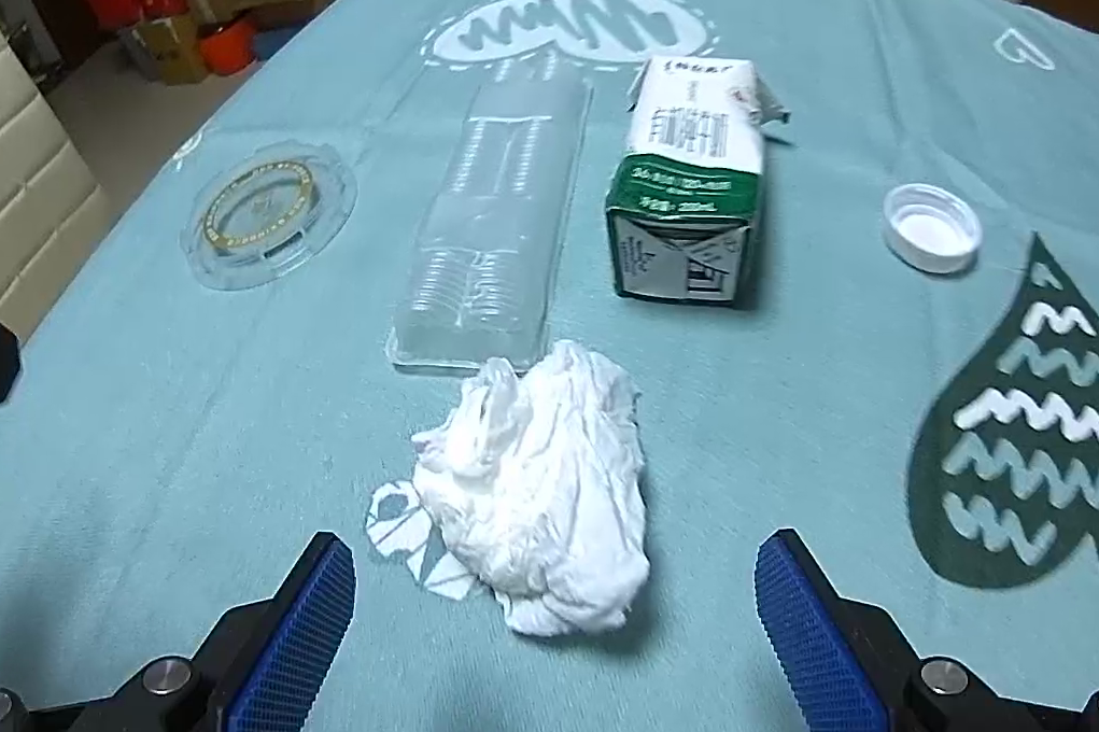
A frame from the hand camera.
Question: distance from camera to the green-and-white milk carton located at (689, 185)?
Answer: ~20.0 cm

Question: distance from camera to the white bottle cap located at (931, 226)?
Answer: ~22.0 cm

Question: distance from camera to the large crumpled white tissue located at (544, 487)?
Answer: ~16.2 cm

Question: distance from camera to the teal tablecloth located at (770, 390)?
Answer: ~20.0 cm

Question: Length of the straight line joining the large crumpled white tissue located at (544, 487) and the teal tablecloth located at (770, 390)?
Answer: ~8.3 cm

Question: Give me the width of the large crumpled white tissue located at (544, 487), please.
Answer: ~5.6 cm

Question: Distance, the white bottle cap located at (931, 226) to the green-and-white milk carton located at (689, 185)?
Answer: ~10.4 cm

